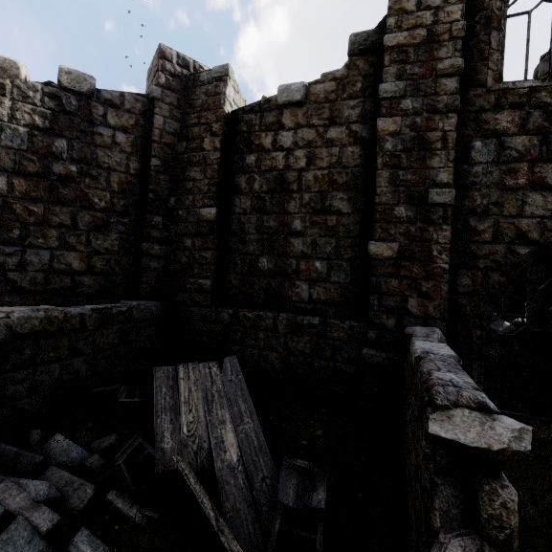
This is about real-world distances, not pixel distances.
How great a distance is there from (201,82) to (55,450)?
777cm

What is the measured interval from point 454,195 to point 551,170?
146 centimetres

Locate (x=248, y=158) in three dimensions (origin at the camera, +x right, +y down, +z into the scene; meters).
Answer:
(-0.65, -2.74, 7.05)

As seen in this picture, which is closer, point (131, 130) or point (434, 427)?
point (434, 427)

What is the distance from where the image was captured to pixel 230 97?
7.20m

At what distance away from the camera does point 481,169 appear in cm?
552

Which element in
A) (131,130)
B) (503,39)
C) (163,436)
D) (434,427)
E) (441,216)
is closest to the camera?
(434,427)

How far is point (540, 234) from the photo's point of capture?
5216 mm

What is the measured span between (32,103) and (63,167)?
1285mm

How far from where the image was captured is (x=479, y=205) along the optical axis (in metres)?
5.51

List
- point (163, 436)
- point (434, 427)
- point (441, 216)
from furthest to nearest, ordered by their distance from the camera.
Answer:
1. point (441, 216)
2. point (163, 436)
3. point (434, 427)

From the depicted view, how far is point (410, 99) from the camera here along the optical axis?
563 cm

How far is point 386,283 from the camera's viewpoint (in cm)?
569

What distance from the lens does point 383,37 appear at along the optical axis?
20.1 ft

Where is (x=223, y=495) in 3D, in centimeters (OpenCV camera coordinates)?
(-64, 264, 372)

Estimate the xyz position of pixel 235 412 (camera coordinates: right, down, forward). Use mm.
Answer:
(-614, 2073, 4670)

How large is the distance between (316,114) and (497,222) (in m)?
4.11

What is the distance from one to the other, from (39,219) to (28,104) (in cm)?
227

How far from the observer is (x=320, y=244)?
6460mm

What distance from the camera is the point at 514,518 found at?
1.90 meters

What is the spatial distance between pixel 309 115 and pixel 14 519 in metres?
7.57

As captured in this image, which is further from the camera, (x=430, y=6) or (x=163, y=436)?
(x=430, y=6)

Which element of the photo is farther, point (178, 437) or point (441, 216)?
point (441, 216)
